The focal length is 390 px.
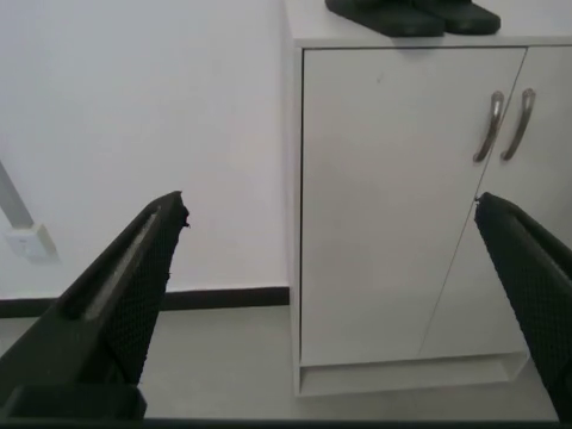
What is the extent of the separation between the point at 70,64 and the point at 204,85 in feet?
0.60

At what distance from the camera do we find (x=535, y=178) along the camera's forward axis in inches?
17.13

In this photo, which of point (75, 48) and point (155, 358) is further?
point (155, 358)

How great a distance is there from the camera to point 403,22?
322 millimetres

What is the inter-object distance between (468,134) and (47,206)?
68.3 centimetres

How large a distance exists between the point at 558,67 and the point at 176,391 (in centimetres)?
77.7

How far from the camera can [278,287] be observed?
0.85 metres

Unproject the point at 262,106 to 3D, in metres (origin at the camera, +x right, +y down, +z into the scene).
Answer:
(-0.036, -0.168, 0.605)

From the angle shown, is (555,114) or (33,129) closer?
(555,114)

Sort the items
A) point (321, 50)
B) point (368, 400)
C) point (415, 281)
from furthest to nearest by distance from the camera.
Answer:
1. point (368, 400)
2. point (415, 281)
3. point (321, 50)

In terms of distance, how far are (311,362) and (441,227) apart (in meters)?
0.34

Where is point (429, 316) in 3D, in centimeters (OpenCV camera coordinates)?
(22.8, 16.2, 60.3)

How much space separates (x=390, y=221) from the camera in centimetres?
46.1

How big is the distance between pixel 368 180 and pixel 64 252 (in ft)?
2.06

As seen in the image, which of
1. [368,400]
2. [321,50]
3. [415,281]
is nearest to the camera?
[321,50]

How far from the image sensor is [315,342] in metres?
0.62

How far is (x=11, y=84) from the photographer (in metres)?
0.56

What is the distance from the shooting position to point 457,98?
0.37 m

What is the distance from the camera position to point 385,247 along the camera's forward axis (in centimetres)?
48.9

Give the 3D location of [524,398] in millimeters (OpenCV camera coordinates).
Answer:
(470, 362, 730)

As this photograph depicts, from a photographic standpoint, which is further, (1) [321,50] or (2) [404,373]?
(2) [404,373]

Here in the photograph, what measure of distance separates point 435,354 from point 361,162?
461 millimetres

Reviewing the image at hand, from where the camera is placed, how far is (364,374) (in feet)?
2.46
